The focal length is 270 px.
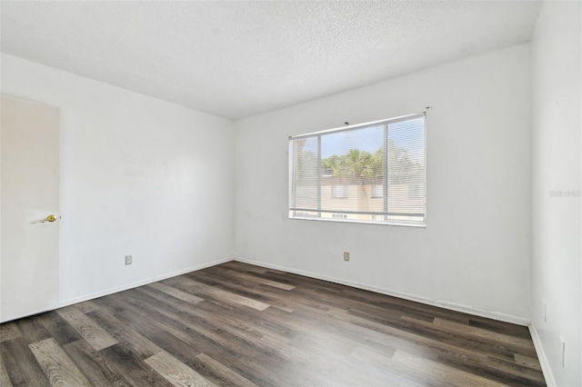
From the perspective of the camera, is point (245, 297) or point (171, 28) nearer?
point (171, 28)

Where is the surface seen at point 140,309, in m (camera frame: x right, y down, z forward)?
(-1.58, 1.22, 2.79)

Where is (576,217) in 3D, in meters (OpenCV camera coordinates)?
(1.37, 0.12, 1.27)

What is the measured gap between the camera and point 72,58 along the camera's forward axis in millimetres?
2641

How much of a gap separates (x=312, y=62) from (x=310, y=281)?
108 inches

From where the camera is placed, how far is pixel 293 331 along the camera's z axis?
234cm

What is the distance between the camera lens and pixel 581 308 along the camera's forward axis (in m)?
1.19

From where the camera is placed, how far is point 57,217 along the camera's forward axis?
2781 millimetres

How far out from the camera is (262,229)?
4.45 metres

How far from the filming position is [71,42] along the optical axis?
7.75 ft

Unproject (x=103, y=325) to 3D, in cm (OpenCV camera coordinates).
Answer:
(-172, 121, 243)

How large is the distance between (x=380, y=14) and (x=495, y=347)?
268 cm

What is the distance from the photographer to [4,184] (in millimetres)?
2467

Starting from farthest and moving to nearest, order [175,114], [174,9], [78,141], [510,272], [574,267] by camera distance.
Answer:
1. [175,114]
2. [78,141]
3. [510,272]
4. [174,9]
5. [574,267]

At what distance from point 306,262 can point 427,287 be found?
1.63m

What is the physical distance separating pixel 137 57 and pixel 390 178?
2.99m

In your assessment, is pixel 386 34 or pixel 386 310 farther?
pixel 386 310

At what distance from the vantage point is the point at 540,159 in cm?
202

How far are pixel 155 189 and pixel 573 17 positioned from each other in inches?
165

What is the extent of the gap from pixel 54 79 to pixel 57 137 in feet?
2.09

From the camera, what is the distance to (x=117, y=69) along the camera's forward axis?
287 centimetres

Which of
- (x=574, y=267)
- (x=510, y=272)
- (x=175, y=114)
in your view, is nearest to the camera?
(x=574, y=267)

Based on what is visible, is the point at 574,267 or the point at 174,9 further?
the point at 174,9
